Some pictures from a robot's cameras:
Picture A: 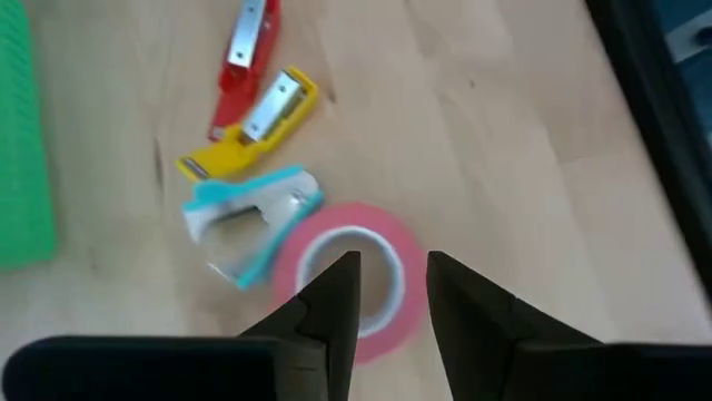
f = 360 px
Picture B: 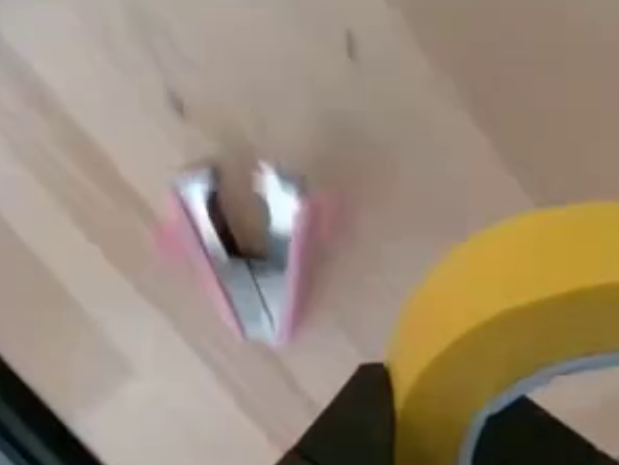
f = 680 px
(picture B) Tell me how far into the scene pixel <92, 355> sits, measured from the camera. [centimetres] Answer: About 23.5 centimeters.
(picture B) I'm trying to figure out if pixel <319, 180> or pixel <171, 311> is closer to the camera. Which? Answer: That would be pixel <319, 180>.
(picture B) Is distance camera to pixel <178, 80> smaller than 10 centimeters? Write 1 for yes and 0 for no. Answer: 0
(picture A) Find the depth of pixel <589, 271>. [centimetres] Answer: The depth is 17.4 centimeters.
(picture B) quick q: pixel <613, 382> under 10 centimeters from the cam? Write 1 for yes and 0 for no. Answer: 0
